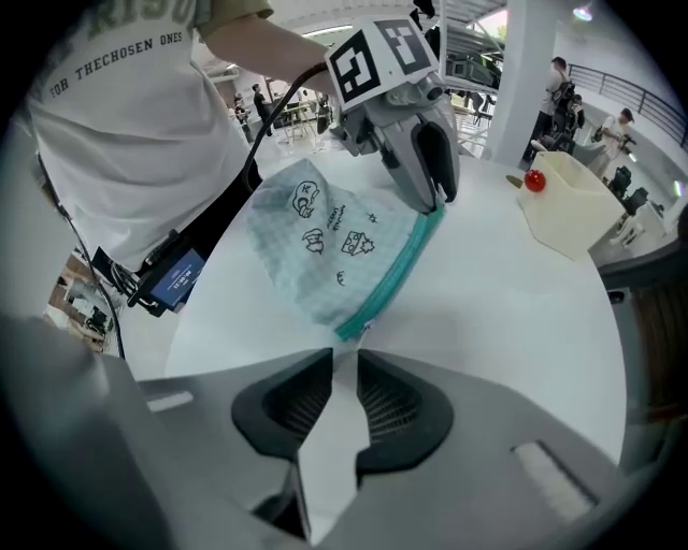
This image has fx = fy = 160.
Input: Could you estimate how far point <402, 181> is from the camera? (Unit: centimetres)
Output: 16.1
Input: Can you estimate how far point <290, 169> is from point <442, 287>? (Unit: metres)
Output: 0.190
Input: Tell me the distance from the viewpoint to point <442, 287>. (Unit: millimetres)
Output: 121
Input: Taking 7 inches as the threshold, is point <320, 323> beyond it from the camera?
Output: no
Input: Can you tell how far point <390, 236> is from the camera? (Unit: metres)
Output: 0.132
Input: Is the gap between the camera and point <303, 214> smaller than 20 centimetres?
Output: yes
